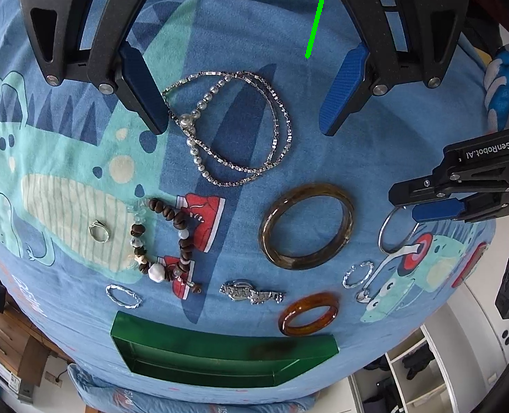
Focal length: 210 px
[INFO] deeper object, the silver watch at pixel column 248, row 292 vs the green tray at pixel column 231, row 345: green tray
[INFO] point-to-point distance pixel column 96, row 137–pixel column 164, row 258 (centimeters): 10.5
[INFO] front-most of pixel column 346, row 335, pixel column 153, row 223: pixel column 153, row 223
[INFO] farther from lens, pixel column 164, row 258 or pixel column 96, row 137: pixel column 164, row 258
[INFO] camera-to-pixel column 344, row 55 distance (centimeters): 11.1
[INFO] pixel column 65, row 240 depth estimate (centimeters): 13.6
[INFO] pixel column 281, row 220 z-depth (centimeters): 15.0
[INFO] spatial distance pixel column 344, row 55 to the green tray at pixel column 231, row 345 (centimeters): 30.4
